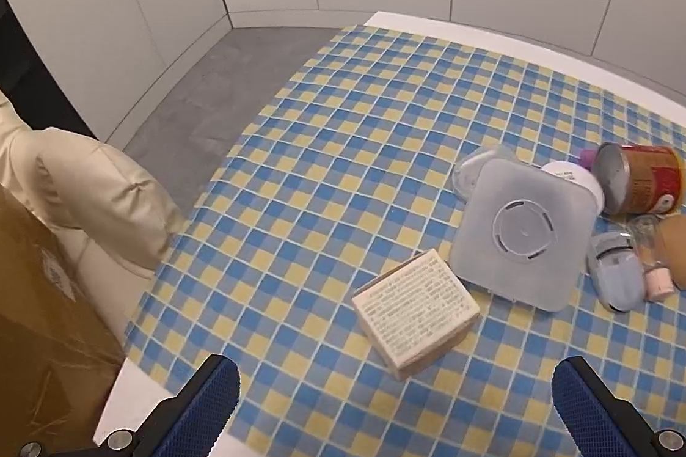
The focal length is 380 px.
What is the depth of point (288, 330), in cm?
22.2
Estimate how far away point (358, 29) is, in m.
0.381
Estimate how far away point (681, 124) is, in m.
0.308
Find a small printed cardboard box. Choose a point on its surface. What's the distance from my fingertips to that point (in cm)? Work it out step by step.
Where the fingertips would meet: pixel (394, 349), depth: about 13.1 cm
Small printed cardboard box: pixel (416, 310), depth: about 17.5 cm
Ahead = object depth - fingertip depth = 17.5 - 13.1 = 4.4 cm
Right of the fingertips: about 1.0 cm
Down from the fingertips: about -0.8 cm
Total distance = sqrt(ahead^2 + right^2 + down^2) = sqrt(4.4^2 + 1.0^2 + (-0.8)^2) = 4.6 cm
